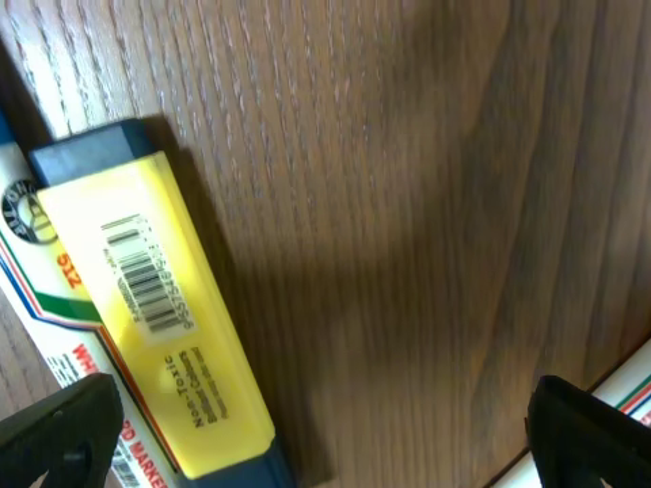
Input: How long is a straight line from the fingertips to the yellow highlighter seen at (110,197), in mm? A rough figure will do.
Output: The gap between the jaw tips and the yellow highlighter is about 60 millimetres.
